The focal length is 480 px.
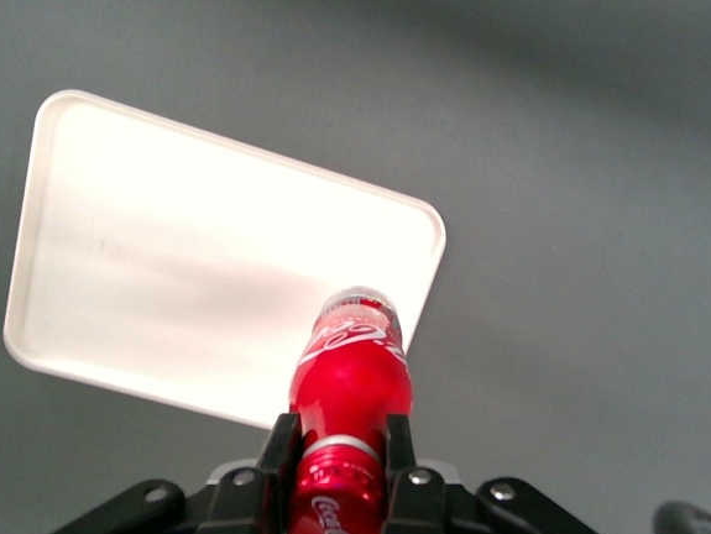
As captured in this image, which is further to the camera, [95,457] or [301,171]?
[95,457]

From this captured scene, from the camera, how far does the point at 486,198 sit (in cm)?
45.5

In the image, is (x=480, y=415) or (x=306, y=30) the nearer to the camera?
(x=306, y=30)

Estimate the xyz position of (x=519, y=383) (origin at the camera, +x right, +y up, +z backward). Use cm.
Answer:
(17.6, -12.5, -50.2)

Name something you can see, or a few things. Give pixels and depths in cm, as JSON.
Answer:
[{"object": "tray", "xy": [152, 263], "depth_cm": 44.8}, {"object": "bottle", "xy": [351, 373], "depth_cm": 15.7}]

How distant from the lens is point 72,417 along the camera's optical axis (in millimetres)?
478

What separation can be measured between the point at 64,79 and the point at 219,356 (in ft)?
0.917

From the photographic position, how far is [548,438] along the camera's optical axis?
1.705 feet

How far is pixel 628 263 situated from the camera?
48.0 cm

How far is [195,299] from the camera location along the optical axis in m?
0.458

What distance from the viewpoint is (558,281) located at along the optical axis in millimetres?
479

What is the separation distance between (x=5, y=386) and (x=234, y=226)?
0.909 feet

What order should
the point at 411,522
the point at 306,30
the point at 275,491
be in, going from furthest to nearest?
the point at 306,30 → the point at 275,491 → the point at 411,522

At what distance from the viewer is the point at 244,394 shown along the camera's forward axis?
48.3 cm

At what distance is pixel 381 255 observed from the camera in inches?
18.12

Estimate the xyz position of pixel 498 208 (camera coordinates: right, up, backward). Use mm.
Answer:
(139, 57, -458)

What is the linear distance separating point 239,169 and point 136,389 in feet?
0.794

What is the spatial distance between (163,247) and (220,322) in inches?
3.44
